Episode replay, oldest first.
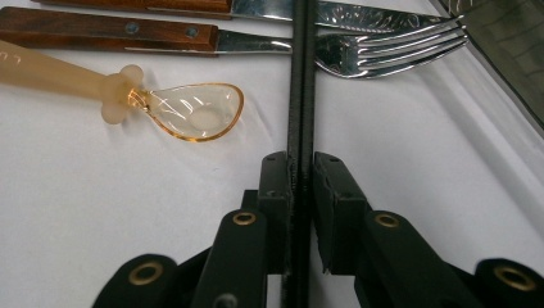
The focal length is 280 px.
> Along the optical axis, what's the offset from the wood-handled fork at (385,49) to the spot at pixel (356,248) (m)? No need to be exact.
Around -0.05 m.
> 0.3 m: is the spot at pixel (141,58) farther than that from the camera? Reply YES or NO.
NO.
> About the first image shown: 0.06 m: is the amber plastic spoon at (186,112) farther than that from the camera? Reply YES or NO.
YES.
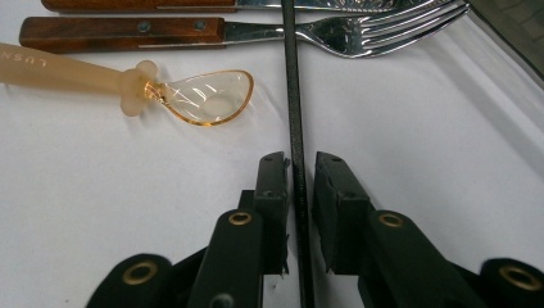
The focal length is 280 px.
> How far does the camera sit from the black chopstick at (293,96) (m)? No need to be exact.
Around 0.12 m.
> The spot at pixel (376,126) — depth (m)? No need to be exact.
Around 0.12 m.
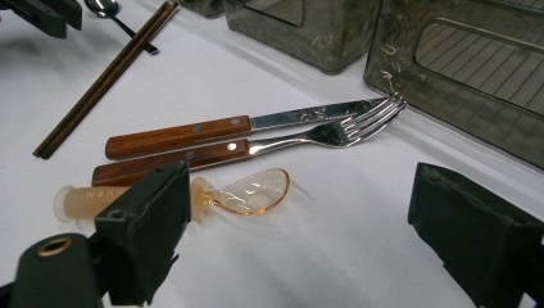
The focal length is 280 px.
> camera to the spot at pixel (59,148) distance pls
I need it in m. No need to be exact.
Around 0.20 m.
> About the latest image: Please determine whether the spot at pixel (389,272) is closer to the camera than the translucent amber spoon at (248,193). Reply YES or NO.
YES.
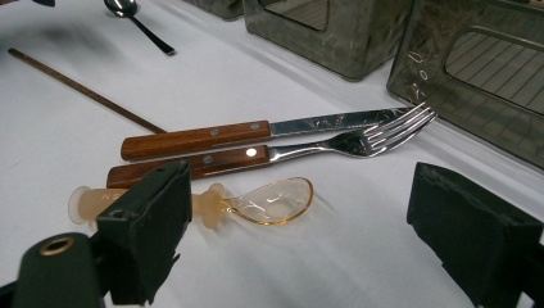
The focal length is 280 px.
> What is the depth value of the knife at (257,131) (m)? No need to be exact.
Around 0.18 m.
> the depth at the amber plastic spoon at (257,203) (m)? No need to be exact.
Around 0.15 m.
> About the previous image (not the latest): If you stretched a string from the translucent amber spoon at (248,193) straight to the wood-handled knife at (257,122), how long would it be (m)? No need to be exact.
Around 0.06 m.
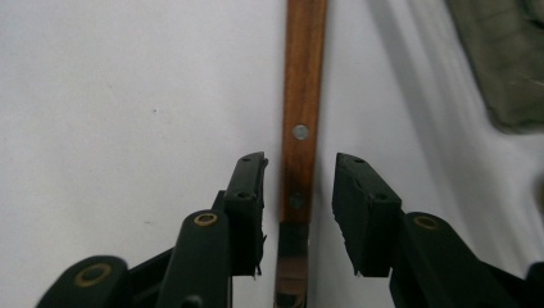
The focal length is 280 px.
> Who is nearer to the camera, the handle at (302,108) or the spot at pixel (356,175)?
The spot at pixel (356,175).
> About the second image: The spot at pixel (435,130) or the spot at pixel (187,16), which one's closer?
The spot at pixel (435,130).
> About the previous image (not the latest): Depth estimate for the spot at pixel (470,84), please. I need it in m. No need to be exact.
Around 0.16 m.
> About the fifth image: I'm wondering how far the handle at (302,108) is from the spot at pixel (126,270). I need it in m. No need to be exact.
Around 0.08 m.
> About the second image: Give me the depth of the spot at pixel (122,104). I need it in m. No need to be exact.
Around 0.12 m.
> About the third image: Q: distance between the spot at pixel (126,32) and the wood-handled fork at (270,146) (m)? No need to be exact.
Around 0.26 m.
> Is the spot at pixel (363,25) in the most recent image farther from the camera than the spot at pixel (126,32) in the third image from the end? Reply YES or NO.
NO.
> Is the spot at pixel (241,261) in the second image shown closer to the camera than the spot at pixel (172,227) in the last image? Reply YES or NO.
YES.
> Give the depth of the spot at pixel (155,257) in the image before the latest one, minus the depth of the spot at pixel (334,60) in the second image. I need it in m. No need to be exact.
-0.06 m.
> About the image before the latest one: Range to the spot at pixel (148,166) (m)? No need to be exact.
Around 0.17 m.
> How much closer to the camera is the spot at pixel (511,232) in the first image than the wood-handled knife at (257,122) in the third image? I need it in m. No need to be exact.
0.09 m.
